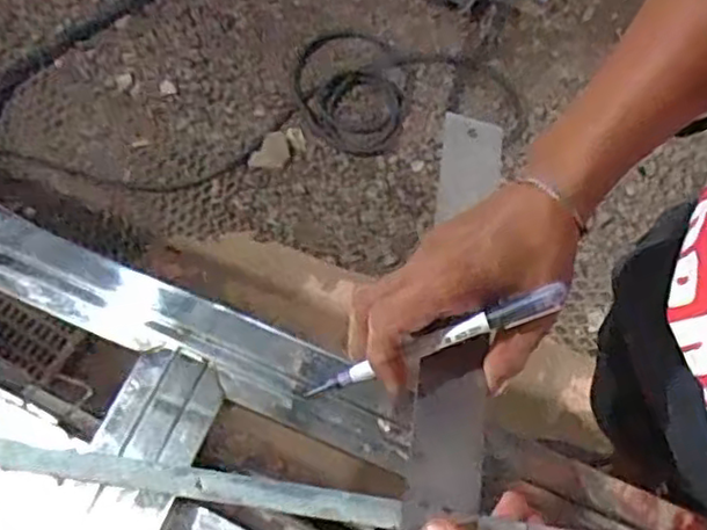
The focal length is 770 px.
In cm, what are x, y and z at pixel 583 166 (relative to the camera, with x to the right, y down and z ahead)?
(12.7, -5.4, 41.9)

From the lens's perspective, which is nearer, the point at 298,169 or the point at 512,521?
the point at 512,521

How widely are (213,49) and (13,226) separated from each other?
1130 mm

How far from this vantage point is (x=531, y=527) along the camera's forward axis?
0.412 meters

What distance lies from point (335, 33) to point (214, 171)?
1.270ft

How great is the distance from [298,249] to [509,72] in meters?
0.562

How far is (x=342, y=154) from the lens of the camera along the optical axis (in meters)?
1.567

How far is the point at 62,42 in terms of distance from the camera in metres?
1.710

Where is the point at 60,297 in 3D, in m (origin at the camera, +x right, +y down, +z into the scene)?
(-0.221, 0.027, 0.617)

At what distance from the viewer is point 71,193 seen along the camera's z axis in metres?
1.583

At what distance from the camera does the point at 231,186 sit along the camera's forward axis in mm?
1564

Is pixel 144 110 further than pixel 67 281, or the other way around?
pixel 144 110

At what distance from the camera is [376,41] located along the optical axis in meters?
1.653

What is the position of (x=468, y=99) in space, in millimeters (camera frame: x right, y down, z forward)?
(237, -334, 1590)

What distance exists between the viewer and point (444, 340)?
0.429 meters

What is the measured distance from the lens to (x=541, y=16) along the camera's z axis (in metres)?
1.628

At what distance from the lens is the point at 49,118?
1.655m

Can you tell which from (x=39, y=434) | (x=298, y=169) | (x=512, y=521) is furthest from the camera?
(x=298, y=169)

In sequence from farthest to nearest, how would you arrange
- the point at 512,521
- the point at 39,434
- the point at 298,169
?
the point at 298,169, the point at 39,434, the point at 512,521

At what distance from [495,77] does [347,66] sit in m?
0.303

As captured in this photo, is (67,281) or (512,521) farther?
(67,281)

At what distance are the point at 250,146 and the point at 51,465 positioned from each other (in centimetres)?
125.0

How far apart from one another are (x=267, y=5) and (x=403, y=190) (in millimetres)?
502
